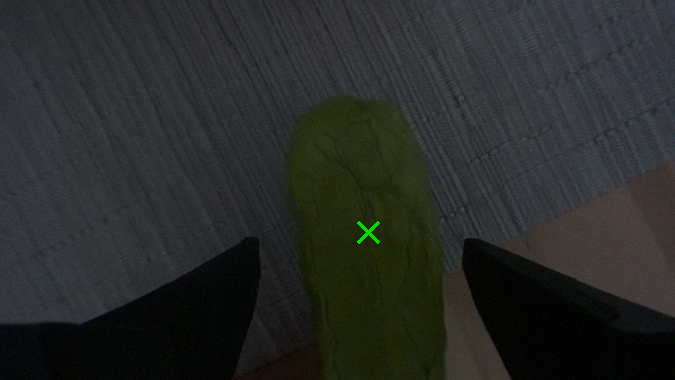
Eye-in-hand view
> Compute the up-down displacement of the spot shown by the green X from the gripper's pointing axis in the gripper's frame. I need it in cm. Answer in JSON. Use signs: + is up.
{"up_cm": 1.3}
